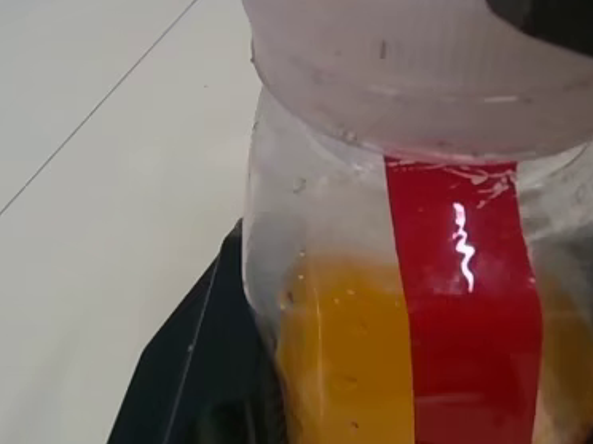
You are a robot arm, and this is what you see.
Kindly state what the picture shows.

The picture shows a close view of a transparent container with a pale top, a red vertical strip and orange-yellow colouring, against a pale surface.

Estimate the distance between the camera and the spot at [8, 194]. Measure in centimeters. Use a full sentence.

The spot at [8, 194] has a depth from the camera of 29.7 cm.

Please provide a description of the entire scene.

A clear container with a pale, ridged upper part fills the right side of the view, with a glossy red vertical strip on its front and an orange-yellow area visible lower down. Behind it is a pale surface crossed by a thin dark diagonal line. Dark shapes appear beside the container at the lower left and in the upper right corner.

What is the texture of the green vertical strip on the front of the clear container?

The strip is red, and it appears glossy.

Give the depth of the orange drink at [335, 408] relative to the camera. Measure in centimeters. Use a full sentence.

Relative to the camera, the orange drink at [335, 408] sits at a depth of 6.2 cm.

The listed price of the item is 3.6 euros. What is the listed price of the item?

The listed price is 3.6 euros.

